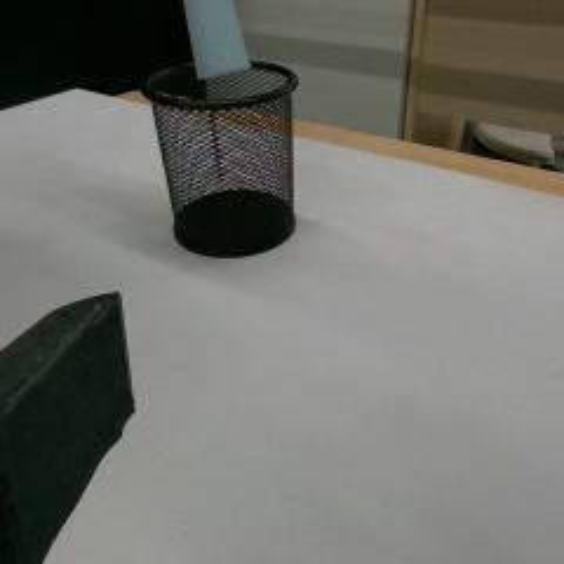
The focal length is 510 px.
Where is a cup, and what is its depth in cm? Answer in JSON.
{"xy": [226, 160], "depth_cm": 28.6}
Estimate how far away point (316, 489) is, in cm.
18.9
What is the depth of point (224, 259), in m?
0.318
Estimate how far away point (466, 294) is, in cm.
28.6
